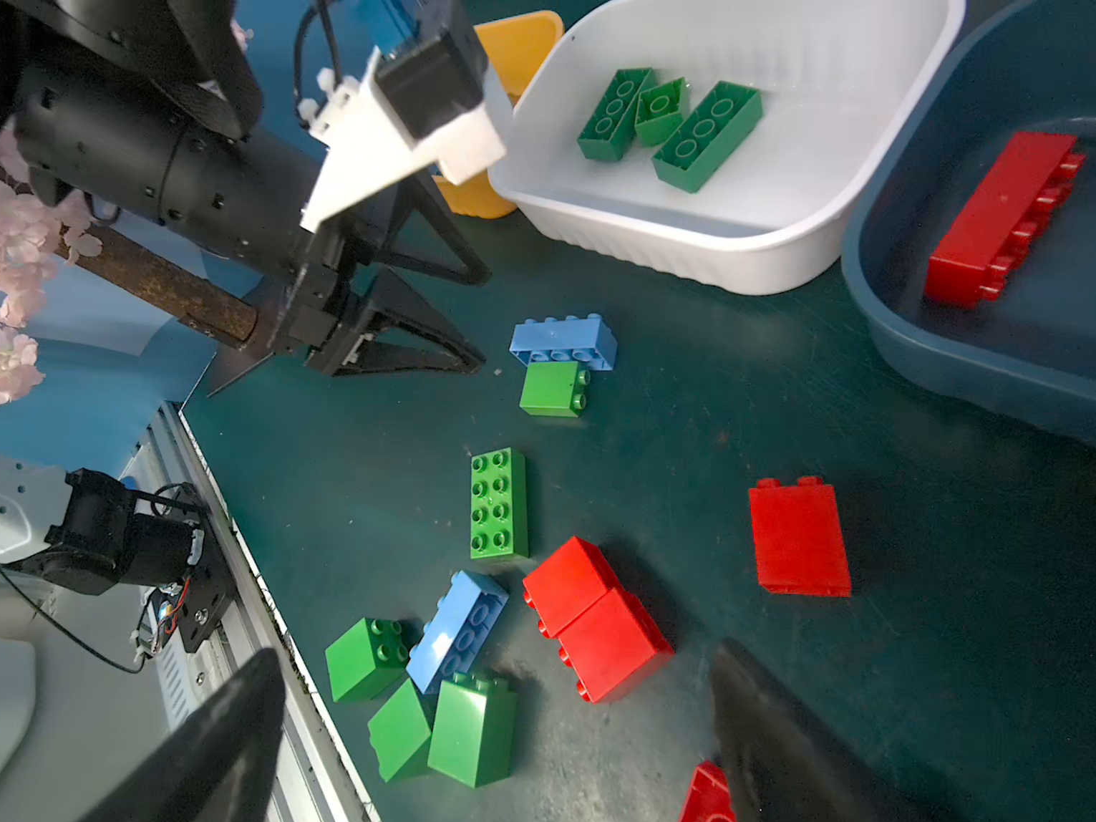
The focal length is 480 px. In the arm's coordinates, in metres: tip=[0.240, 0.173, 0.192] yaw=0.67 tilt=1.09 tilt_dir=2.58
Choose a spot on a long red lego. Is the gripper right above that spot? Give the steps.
Long red lego: at (1003, 219)
Going straight down, the gripper lands at: (688, 678)
Error right in the image ~ 0.165 m
Error up in the image ~ 0.152 m
Image right, in the arm's axes = (cos(yaw), sin(yaw)) = (cos(0.67), sin(0.67)) = (0.784, 0.621)
Image up, in the arm's axes = (-sin(yaw), cos(yaw)) = (-0.621, 0.784)
Move = error right * image right + error up * image up = 0.165 * (0.784, 0.621) + 0.152 * (-0.621, 0.784) = (0.035, 0.222) m
Target = tip + move = (0.240, 0.173) + (0.035, 0.222) = (0.275, 0.395) m
Distance to move = sqrt(0.035**2 + 0.222**2) = 0.225 m
Lined up (within 0.02 m)? 0.225 >= 0.02, so no
